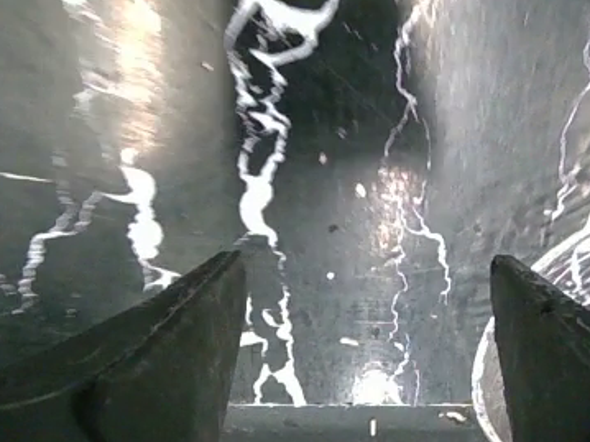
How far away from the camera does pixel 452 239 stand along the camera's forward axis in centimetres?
19.7

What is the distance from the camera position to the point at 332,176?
0.617 feet

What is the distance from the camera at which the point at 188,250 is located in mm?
198

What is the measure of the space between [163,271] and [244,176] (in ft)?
0.13

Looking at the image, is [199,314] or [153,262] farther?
[153,262]

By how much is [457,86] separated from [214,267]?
8.8cm

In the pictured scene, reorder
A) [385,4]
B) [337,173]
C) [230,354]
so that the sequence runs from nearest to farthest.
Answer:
[230,354] → [385,4] → [337,173]

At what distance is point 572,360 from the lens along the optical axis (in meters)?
0.09

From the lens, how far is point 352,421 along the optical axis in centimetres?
23.4

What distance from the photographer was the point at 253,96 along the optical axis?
17.8 cm

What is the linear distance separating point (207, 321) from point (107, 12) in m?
0.09

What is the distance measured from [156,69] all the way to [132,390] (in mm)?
110

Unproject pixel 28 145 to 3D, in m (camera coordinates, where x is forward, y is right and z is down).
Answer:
(0.184, -0.072, -0.021)

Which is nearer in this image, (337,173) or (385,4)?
(385,4)

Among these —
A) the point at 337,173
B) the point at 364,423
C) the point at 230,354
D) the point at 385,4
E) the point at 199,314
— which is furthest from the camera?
the point at 364,423

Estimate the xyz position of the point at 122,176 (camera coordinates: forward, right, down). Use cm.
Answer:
(18.8, -4.8, -1.3)

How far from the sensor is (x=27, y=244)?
0.20 meters

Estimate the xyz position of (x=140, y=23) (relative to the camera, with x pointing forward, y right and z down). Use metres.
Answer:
(0.169, -0.040, -0.051)

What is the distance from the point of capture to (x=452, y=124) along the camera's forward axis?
0.18 meters

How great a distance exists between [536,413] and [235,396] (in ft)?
0.43

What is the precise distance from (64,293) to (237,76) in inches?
3.39

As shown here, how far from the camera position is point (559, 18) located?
16.8 centimetres

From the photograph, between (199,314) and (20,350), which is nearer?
(199,314)
